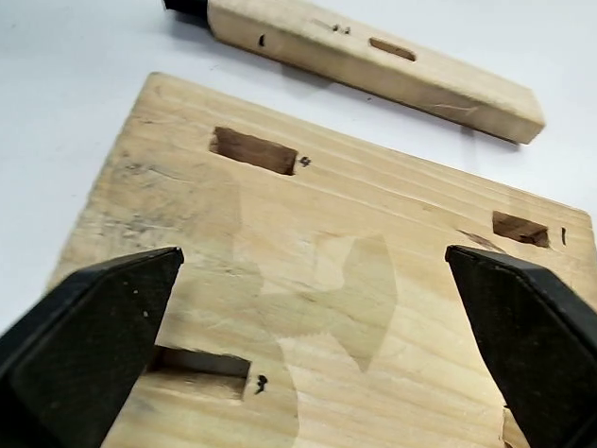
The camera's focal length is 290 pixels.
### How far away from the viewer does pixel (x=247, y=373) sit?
Approximately 10.5 cm.

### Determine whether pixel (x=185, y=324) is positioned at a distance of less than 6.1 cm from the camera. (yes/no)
No.

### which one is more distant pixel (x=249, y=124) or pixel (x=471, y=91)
Pixel (x=471, y=91).

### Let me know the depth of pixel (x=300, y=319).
Approximately 11.4 cm.

